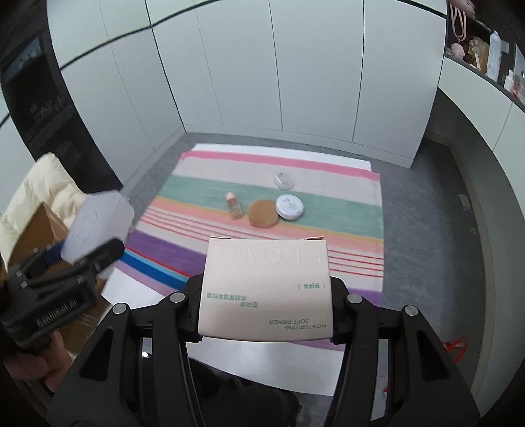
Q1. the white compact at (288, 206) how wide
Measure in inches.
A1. Something like 2.3in.

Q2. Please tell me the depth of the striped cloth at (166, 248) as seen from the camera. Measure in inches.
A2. About 15.7in.

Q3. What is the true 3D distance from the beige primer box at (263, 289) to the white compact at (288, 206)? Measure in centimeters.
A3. That's roughly 33.3cm.

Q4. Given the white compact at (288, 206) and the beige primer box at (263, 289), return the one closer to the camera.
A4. It's the beige primer box.

